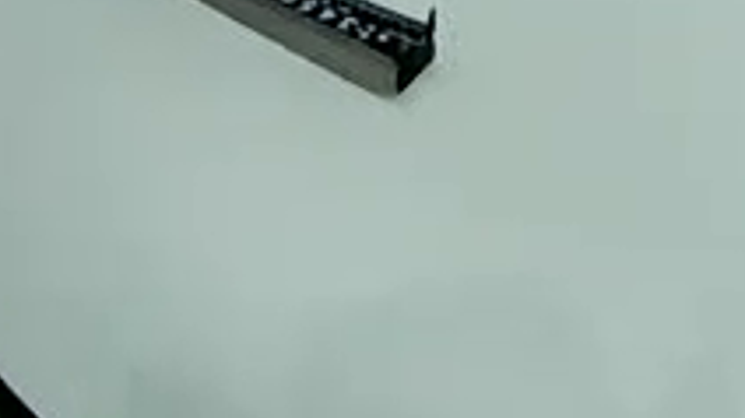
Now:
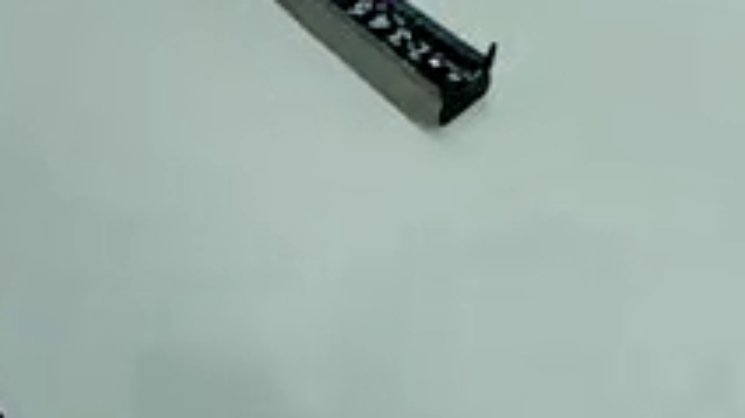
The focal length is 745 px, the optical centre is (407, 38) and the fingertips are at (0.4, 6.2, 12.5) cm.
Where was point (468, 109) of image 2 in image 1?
[420, 74]
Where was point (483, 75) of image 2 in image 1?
[427, 41]
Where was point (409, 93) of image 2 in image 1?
[364, 68]
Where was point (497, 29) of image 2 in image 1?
[431, 1]
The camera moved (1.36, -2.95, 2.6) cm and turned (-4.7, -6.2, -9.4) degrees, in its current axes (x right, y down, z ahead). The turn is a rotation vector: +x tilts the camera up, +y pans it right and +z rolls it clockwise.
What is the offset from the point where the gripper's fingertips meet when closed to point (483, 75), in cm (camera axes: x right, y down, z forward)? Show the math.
In image 1: (427, 41)
Lens distortion: small
Without the rotation = (427, 41) rotated by (4.7, 6.2, 9.4) degrees = (512, -10)
Parallax in y = -10 - 75 = -85 px
Pixels from centre = -10 - 38 = -48 px
Depth = (focal length * move down - pixels from centre * move ahead) / parallax = (745 * (-2.95) - (-48) * 2.6) / (-85) = (-2197.75 - (-124.8)) / (-85) = -2072.95 / (-85) = 24.4 cm
Right of the camera = (x - centre x) * depth / focal length = (483 - 407) * 24.4 / 745 = 2.5 cm
Down from the camera = (y - centre y) * depth / focal length = (75 - 38) * 24.4 / 745 = 1.2 cm
From the fingertips = (right, down, depth) - fingertips = (2.5, 1.2, 24.4) - (0.4, 6.2, 12.5) = (2.1, -5.0, 11.9) cm
Would the fingertips close on that exact spot? no
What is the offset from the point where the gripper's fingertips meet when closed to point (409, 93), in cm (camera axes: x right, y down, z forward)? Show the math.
In image 1: (364, 68)
Lens distortion: small
Without the rotation = (364, 68) rotated by (4.7, 6.2, 9.4) degrees = (445, 6)
Parallax in y = 6 - 93 = -87 px
Pixels from centre = 6 - 38 = -32 px
Depth = (focal length * move down - pixels from centre * move ahead) / parallax = (745 * (-2.95) - (-32) * 2.6) / (-87) = (-2197.75 - (-83.2)) / (-87) = -2114.55 / (-87) = 24.3 cm
Right of the camera = (x - centre x) * depth / focal length = (409 - 407) * 24.3 / 745 = 0.1 cm
Down from the camera = (y - centre y) * depth / focal length = (93 - 38) * 24.3 / 745 = 1.8 cm
From the fingertips = (right, down, depth) - fingertips = (0.1, 1.8, 24.3) - (0.4, 6.2, 12.5) = (-0.3, -4.4, 11.8) cm
Would the fingertips close on that exact spot? no
